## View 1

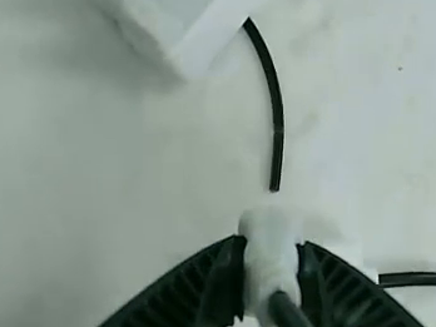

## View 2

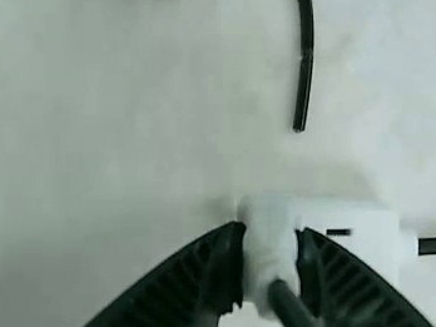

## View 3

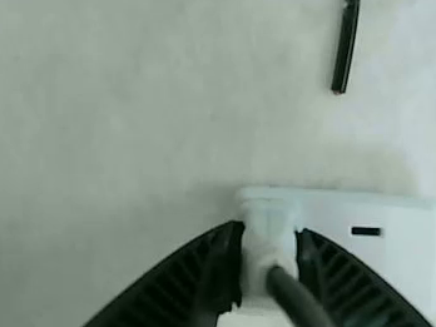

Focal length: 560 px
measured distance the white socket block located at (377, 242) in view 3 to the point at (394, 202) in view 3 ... 10 mm
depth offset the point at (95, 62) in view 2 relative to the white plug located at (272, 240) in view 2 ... 52 mm
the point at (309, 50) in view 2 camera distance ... 172 mm
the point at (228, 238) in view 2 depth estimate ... 130 mm
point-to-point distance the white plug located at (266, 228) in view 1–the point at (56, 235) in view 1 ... 101 mm
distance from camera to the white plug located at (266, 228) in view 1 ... 132 mm
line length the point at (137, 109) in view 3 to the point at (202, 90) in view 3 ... 16 mm
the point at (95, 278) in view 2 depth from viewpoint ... 174 mm
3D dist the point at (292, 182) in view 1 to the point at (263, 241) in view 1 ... 84 mm
